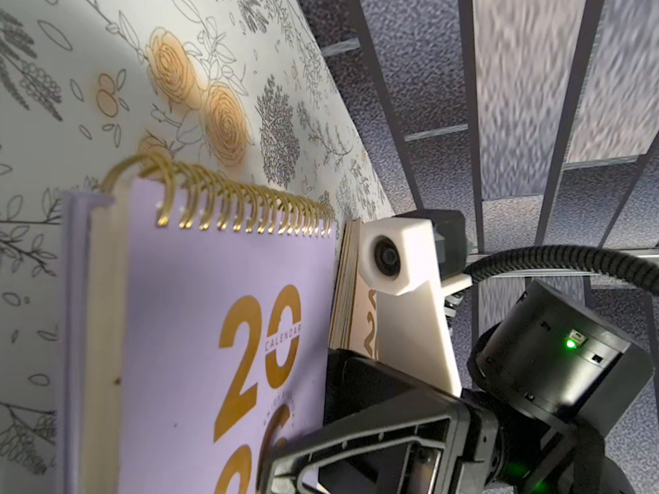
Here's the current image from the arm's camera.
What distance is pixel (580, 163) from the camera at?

569 millimetres.

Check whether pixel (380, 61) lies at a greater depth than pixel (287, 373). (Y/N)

Y.

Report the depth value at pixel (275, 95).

272 millimetres.

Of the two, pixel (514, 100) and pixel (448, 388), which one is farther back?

Pixel (514, 100).

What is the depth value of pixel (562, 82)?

447 millimetres.

